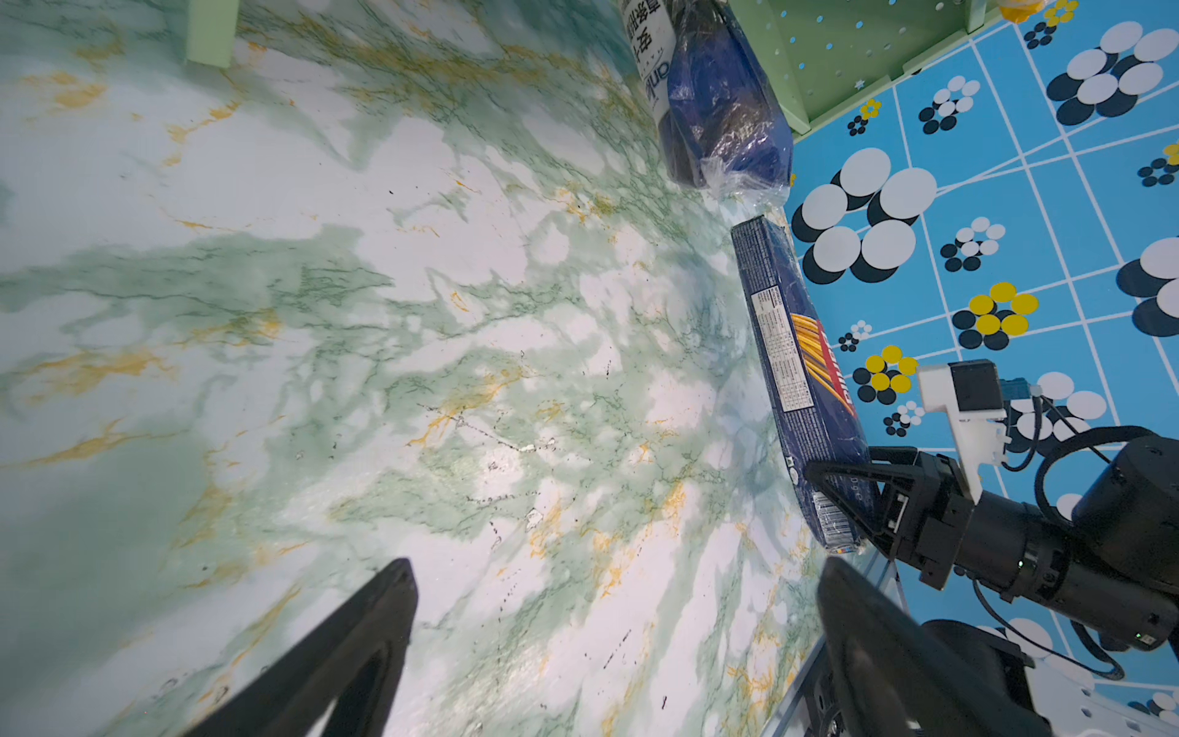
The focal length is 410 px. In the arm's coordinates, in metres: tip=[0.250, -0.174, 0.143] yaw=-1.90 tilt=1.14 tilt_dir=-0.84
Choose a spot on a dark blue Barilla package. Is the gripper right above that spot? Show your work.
Dark blue Barilla package: pixel (820, 433)
Where the gripper would land: (388, 570)
Gap right in the image: about 0.288 m
Gap up in the image: about 0.092 m
Image right, in the arm's axes = (cos(yaw), sin(yaw)) = (cos(-1.90), sin(-1.90)) = (-0.323, -0.946)
Image up, in the arm's axes = (-sin(yaw), cos(yaw)) = (0.946, -0.323)
Move = gap right * image right + gap up * image up = 0.288 * (-0.323, -0.946) + 0.092 * (0.946, -0.323) = (-0.006, -0.302) m
Target = tip + move = (0.250, -0.174) + (-0.006, -0.302) = (0.244, -0.476) m
Length of the move = sqrt((-0.006)^2 + (-0.302)^2) = 0.302 m
Lined up (within 0.02 m)? 0.302 >= 0.02, so no
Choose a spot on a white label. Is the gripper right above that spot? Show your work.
White label: pixel (788, 370)
Where the gripper would land: (388, 570)
Gap right in the image: about 0.266 m
Gap up in the image: about 0.143 m
Image right, in the arm's axes = (cos(yaw), sin(yaw)) = (cos(-1.90), sin(-1.90)) = (-0.323, -0.946)
Image up, in the arm's axes = (-sin(yaw), cos(yaw)) = (0.946, -0.323)
Move = gap right * image right + gap up * image up = 0.266 * (-0.323, -0.946) + 0.143 * (0.946, -0.323) = (0.049, -0.298) m
Target = tip + move = (0.250, -0.174) + (0.049, -0.298) = (0.299, -0.472) m
Length of the move = sqrt(0.049^2 + (-0.298)^2) = 0.302 m
Lined up (within 0.02 m)? 0.302 >= 0.02, so no
